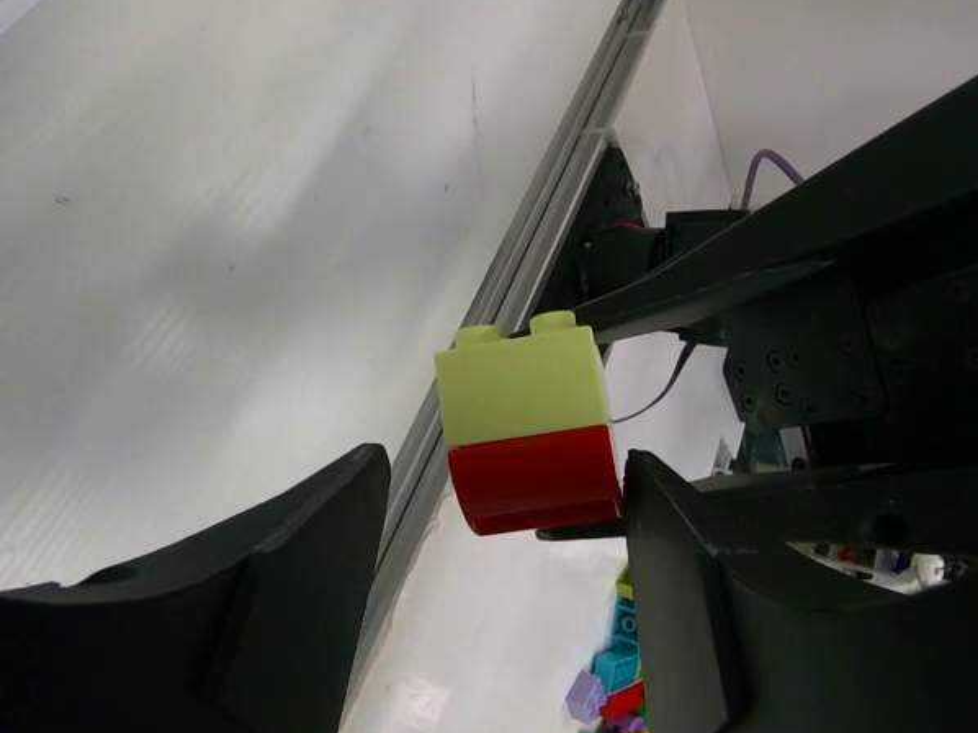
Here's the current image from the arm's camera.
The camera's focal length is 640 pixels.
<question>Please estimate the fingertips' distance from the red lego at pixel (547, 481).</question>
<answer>About 2.4 centimetres.</answer>
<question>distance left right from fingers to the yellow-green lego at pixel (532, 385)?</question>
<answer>Right by 0.8 centimetres.</answer>
